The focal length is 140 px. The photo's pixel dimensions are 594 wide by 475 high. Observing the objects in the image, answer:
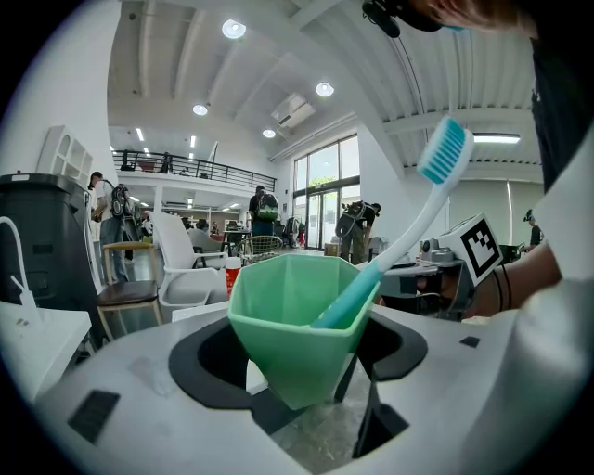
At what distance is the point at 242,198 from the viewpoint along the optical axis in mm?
5814

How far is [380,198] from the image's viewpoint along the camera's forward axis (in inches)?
139.83

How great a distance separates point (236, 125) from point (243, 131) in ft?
1.375

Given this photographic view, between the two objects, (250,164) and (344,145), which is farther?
(250,164)

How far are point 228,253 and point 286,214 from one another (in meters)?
4.698

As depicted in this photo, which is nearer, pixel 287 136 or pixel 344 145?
pixel 344 145

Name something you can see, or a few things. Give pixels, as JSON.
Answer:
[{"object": "toothbrush", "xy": [415, 228]}, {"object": "cup", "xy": [292, 326]}]

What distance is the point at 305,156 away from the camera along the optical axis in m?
5.806

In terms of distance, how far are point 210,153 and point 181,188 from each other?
1958 millimetres

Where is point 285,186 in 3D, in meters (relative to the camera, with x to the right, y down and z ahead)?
(-0.641, -2.379, 6.200)

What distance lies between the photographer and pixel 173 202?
15.312 feet

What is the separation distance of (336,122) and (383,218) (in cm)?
362.0

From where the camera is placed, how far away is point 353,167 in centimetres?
438.8

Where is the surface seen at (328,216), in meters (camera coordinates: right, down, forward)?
(1.096, -0.804, 5.250)

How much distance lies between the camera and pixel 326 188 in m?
5.169

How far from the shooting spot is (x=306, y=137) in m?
4.838

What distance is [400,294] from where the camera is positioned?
0.457 feet

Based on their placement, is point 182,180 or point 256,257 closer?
point 256,257
